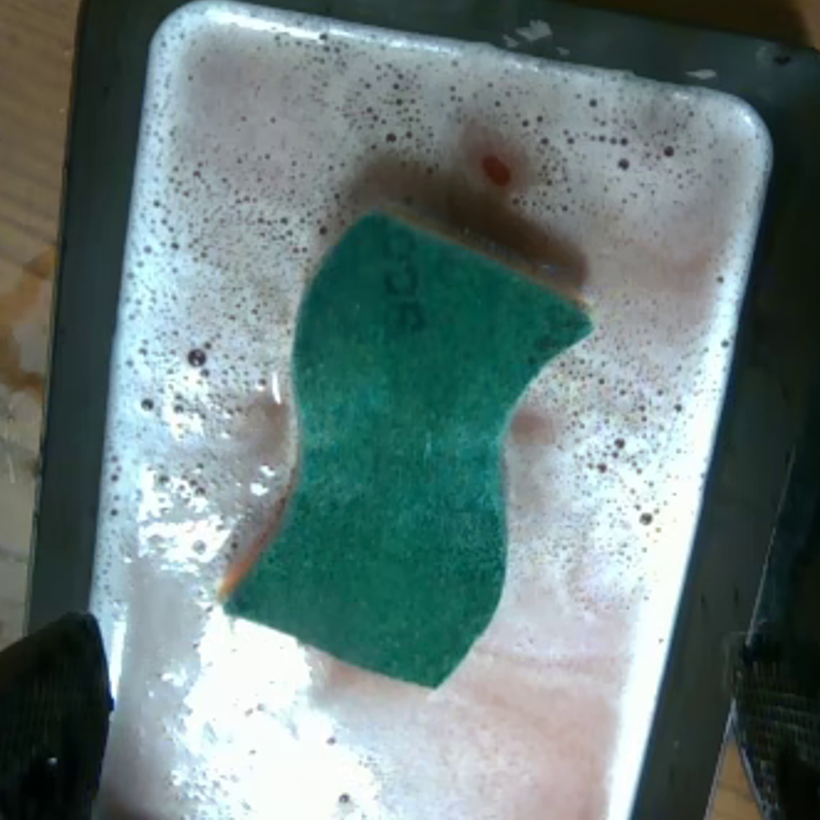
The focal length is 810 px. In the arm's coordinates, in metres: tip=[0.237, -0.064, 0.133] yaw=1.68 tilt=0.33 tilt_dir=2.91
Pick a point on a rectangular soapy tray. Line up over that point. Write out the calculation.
Rectangular soapy tray: pixel (100, 375)
Going straight down, the gripper lands at: (368, 438)
Error right in the image ~ -0.071 m
Error up in the image ~ 0.014 m
Image right, in the arm's axes = (cos(yaw), sin(yaw)) = (cos(1.68), sin(1.68)) = (-0.109, 0.994)
Image up, in the arm's axes = (-sin(yaw), cos(yaw)) = (-0.994, -0.109)
Move = error right * image right + error up * image up = -0.071 * (-0.109, 0.994) + 0.014 * (-0.994, -0.109) = (-0.006, -0.072) m
Goal = tip + move = (0.237, -0.064) + (-0.006, -0.072) = (0.231, -0.136) m
Length of the move = sqrt((-0.006)**2 + (-0.072)**2) = 0.072 m
Lined up already (within 0.02 m)? 0.072 >= 0.02, so no
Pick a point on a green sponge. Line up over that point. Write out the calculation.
Green sponge: pixel (407, 452)
Going straight down, the gripper lands at: (368, 438)
Error right in the image ~ 0.011 m
Error up in the image ~ -0.004 m
Image right, in the arm's axes = (cos(yaw), sin(yaw)) = (cos(1.68), sin(1.68)) = (-0.109, 0.994)
Image up, in the arm's axes = (-sin(yaw), cos(yaw)) = (-0.994, -0.109)
Move = error right * image right + error up * image up = 0.011 * (-0.109, 0.994) + (-0.004) * (-0.994, -0.109) = (0.003, 0.011) m
Goal = tip + move = (0.237, -0.064) + (0.003, 0.011) = (0.240, -0.053) m
Length of the move = sqrt(0.003**2 + 0.011**2) = 0.011 m
Lined up already (within 0.02 m)? 0.011 < 0.02, so yes
